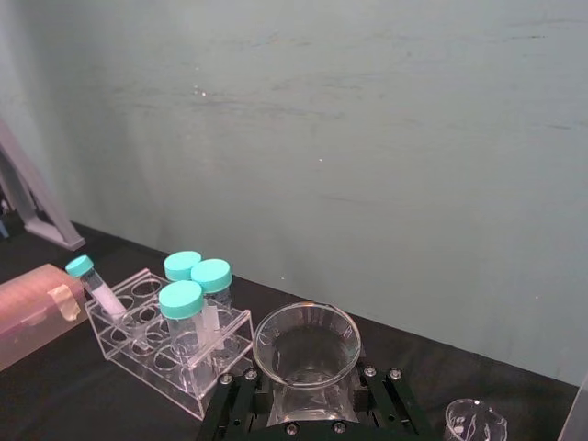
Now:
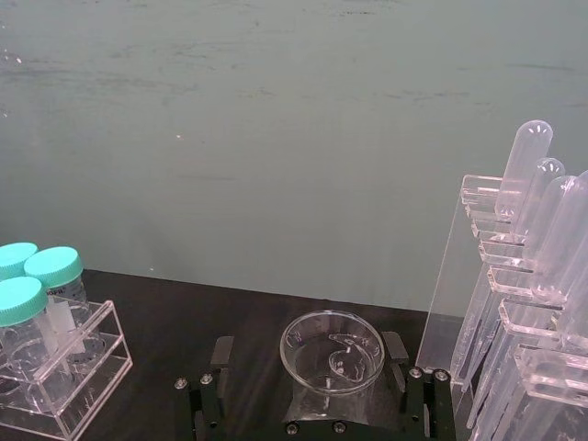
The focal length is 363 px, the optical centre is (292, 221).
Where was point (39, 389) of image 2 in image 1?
[189, 372]
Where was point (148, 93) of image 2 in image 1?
[299, 120]
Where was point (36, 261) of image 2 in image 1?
[199, 269]
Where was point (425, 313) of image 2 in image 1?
[575, 388]
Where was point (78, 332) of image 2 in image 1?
[222, 332]
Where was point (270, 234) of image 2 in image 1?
[400, 262]
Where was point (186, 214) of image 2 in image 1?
[321, 232]
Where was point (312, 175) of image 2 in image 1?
[453, 207]
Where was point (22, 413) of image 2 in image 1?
[174, 388]
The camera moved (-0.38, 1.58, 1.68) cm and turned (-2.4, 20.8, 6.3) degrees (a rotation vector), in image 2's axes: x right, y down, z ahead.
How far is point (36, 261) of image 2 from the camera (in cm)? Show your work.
In image 1: (199, 269)
Lens distortion: small
Corrected for the turn = (199, 269) rotated by (2.4, -20.8, -6.3) degrees = (44, 280)
Shift in y = 280 − 261 = 19 px
Pixels from centre = 280 − 221 = 59 px
Depth = (focal length × move down − pixels from centre × move ahead) / shift = (363 × 1.58 − 59 × 1.68) / 19 = (573.54 − 99.12) / 19 = 474.42 / 19 = 25.0 cm
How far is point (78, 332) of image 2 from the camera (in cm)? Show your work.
In image 1: (222, 332)
Lens distortion: small
Corrected for the turn = (222, 332) rotated by (2.4, -20.8, -6.3) degrees = (85, 346)
Shift in y = 346 − 332 = 14 px
Pixels from centre = 346 − 221 = 125 px
Depth = (focal length × move down − pixels from centre × move ahead) / shift = (363 × 1.58 − 125 × 1.68) / 14 = (573.54 − 210) / 14 = 363.54 / 14 = 26.0 cm
